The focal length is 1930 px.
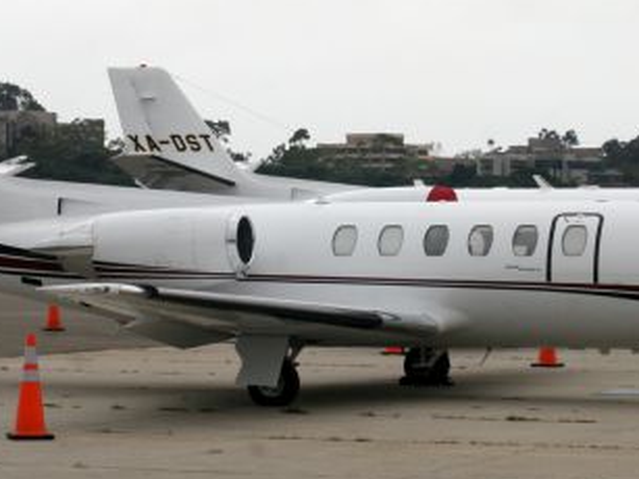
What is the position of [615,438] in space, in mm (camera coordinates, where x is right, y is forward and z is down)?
(2547, 16570, 1714)

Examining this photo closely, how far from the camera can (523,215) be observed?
2039 centimetres

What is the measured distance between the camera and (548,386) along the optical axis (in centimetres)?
2206

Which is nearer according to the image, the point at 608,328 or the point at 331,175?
the point at 608,328

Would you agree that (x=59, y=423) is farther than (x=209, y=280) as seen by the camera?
No

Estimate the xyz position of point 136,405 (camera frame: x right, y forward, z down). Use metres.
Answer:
(-1.91, 20.24, 1.73)

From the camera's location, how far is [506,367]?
2505 centimetres

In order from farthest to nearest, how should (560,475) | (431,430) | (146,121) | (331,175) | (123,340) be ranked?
(331,175)
(146,121)
(123,340)
(431,430)
(560,475)

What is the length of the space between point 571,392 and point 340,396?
2.57m

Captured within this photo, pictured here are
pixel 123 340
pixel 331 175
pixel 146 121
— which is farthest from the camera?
pixel 331 175

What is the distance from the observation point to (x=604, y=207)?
20.3m

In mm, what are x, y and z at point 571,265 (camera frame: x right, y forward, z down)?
(2593, 19776, 269)

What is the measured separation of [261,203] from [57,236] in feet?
8.17

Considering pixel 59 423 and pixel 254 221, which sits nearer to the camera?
pixel 59 423

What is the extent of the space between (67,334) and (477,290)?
1298 centimetres

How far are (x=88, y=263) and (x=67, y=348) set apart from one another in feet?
23.1

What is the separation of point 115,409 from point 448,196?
658 centimetres

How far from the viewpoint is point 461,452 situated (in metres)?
15.7

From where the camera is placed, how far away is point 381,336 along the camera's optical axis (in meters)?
20.3

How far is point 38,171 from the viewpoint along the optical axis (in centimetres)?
6514

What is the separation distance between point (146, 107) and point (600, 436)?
94.2 feet

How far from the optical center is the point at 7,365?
2585 centimetres

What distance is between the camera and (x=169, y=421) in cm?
1839
